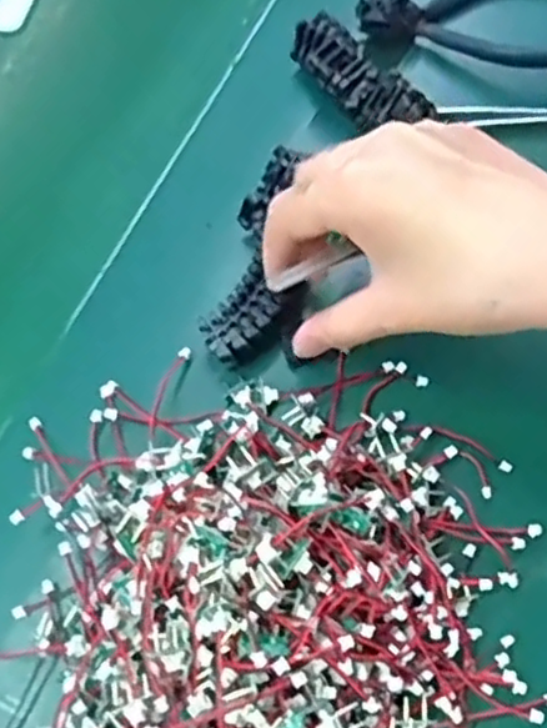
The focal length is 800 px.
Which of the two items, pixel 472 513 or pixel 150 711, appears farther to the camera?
pixel 472 513

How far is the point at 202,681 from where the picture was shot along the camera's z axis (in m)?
0.273

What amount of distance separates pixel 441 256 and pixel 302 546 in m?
0.111

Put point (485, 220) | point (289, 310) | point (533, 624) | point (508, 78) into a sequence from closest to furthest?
1. point (485, 220)
2. point (533, 624)
3. point (289, 310)
4. point (508, 78)

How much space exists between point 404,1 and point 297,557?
0.293 metres

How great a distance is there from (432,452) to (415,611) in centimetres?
6.8

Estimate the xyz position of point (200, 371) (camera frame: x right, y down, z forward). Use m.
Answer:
(-0.033, 0.004, 0.369)

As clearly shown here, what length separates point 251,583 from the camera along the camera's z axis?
27.4cm

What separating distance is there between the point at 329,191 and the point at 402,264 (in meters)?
0.036

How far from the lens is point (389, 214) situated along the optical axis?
0.275 m

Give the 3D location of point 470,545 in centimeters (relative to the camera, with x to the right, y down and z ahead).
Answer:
(7.9, 7.3, 31.4)

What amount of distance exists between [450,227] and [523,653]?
0.545ft

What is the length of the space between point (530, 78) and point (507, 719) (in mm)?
310

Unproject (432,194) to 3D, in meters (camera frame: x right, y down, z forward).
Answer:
(0.054, -0.057, 0.269)

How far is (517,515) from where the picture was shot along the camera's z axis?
32.2cm

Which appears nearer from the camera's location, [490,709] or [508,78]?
[490,709]

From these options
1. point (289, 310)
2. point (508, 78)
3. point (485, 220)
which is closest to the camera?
point (485, 220)

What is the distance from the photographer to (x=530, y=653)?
0.983 ft

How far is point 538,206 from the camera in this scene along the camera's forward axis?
26.8cm

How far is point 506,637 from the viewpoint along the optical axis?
301 millimetres

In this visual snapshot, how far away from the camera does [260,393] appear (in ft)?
1.152

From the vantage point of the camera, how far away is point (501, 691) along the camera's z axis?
0.294 meters

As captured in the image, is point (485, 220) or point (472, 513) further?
point (472, 513)
